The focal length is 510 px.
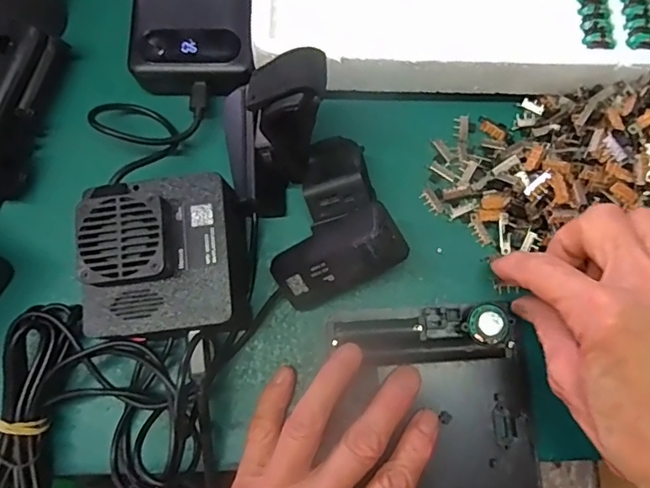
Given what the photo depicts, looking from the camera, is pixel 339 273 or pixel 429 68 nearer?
pixel 339 273

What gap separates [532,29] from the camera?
28.9 cm

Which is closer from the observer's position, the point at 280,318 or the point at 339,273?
the point at 339,273

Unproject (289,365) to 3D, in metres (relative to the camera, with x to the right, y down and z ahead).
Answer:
(-0.019, 0.066, 0.283)

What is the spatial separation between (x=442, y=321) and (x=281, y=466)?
112 mm

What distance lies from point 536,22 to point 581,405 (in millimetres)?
213

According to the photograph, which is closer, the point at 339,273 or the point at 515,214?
the point at 339,273

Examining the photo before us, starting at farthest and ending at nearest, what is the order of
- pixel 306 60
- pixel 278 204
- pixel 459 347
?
1. pixel 278 204
2. pixel 459 347
3. pixel 306 60

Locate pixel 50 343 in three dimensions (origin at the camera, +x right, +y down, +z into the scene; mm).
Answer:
(-140, 51, 271)

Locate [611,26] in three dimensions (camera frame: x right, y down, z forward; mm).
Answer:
(165, -125, 287)

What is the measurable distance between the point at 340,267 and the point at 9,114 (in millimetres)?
206

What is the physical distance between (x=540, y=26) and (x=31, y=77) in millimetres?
292

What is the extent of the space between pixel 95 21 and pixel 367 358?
27.4 cm

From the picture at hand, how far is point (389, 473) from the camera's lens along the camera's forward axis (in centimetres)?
24.5

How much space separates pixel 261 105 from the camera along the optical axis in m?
0.240

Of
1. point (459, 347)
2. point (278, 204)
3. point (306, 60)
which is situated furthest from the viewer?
point (278, 204)

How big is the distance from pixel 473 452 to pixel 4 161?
0.980 feet

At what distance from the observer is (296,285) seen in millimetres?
265

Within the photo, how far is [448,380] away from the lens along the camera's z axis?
0.912 feet

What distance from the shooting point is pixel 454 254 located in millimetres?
292

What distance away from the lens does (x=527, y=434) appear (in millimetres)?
268

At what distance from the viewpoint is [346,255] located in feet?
0.798

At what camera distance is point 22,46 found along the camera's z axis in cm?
29.6
